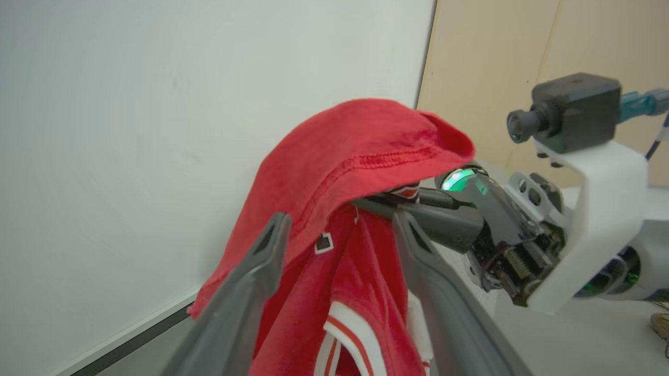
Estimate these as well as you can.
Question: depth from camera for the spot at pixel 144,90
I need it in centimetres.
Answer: 46.6 centimetres.

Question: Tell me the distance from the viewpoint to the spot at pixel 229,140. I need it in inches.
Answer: 25.3 inches.

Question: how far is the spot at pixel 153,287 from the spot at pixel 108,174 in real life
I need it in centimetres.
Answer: 28.5 centimetres.

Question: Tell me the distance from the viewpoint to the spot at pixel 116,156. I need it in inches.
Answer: 18.1 inches.

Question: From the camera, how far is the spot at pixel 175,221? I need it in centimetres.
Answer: 58.7 centimetres.

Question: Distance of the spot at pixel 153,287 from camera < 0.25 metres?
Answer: No.

